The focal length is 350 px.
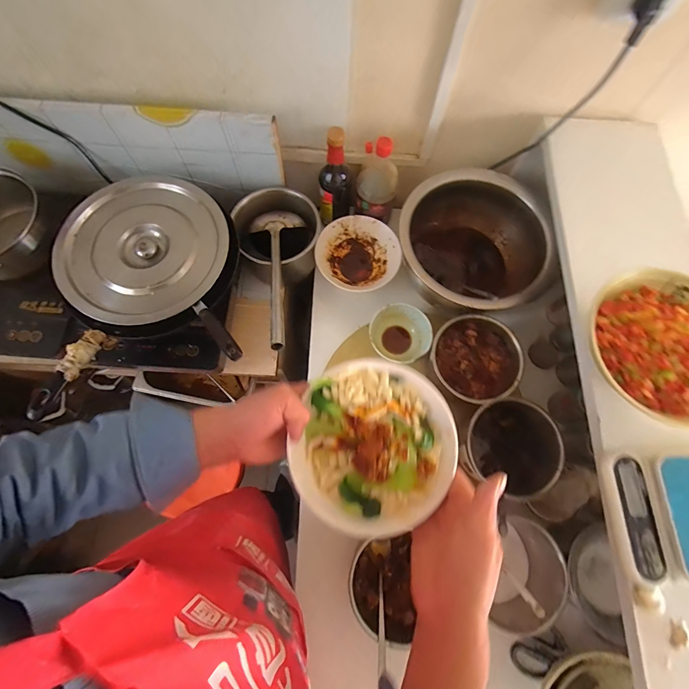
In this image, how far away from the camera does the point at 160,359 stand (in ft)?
2.09

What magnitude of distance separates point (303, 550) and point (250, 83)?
84.9cm

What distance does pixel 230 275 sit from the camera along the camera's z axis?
0.62m

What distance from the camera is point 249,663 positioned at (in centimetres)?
26.9

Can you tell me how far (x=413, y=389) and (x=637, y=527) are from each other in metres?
0.31

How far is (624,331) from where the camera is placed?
416mm

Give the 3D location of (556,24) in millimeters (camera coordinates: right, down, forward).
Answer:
(290, -438, 481)

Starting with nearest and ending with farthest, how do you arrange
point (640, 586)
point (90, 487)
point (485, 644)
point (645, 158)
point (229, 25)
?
point (485, 644), point (90, 487), point (640, 586), point (229, 25), point (645, 158)

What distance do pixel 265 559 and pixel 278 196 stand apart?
637mm

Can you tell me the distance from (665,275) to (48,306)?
965 millimetres

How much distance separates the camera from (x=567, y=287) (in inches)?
21.57

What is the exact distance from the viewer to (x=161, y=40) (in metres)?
0.51

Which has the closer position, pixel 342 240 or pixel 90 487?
pixel 90 487

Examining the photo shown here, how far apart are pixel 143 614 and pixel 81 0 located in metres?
0.74

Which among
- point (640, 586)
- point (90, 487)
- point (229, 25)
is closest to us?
point (90, 487)

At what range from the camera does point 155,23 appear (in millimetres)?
492

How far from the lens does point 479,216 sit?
73.5cm

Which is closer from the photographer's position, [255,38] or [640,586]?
[640,586]

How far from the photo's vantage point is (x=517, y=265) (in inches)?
28.78

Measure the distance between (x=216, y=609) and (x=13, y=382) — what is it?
1.02 metres

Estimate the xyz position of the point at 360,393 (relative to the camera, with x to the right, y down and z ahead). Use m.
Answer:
(0.018, 0.053, 0.379)

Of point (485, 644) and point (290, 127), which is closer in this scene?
point (485, 644)

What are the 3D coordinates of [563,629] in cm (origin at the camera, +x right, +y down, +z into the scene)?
(38.4, 49.9, 61.4)
